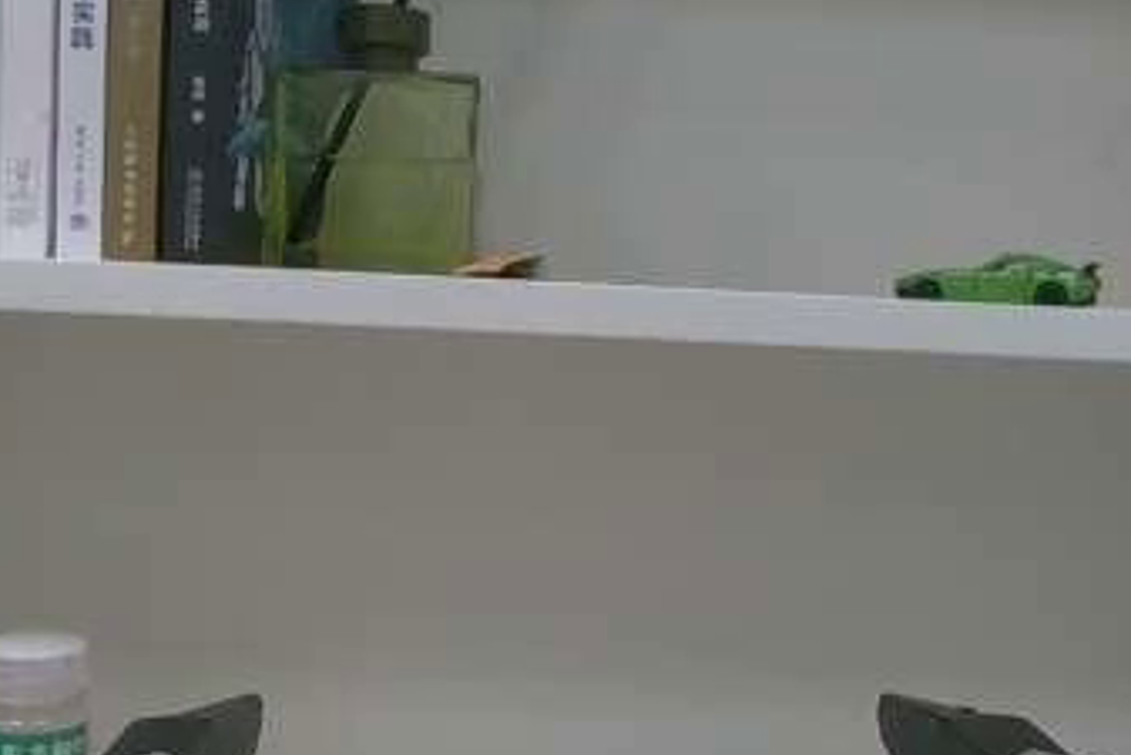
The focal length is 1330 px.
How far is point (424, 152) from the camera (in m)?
0.556
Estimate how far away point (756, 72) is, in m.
0.686
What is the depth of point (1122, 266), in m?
0.700
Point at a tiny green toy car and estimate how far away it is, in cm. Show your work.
Position in the image: (1018, 280)
Opposite edges: (914, 274), (1099, 282)
Apparent size = sqrt((1099 - 914)**2 + (282 - 274)**2) = 185 px
Real size ~ 7.2 cm
Distance = focal length * real size / apparent size = 1330 * 7.2 / 185 = 51.8 cm
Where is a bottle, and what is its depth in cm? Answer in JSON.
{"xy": [384, 206], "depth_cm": 56.0}
